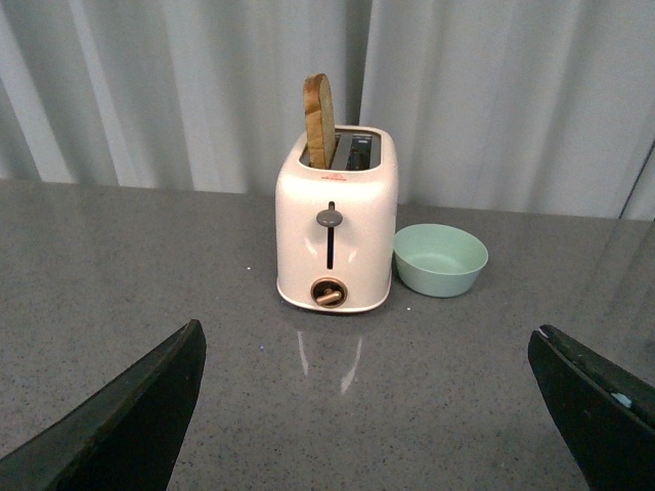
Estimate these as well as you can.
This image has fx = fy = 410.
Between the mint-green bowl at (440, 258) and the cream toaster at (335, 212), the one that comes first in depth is the cream toaster.
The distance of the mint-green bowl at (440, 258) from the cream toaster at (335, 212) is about 24.6 cm.
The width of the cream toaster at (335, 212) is 12.2 cm.
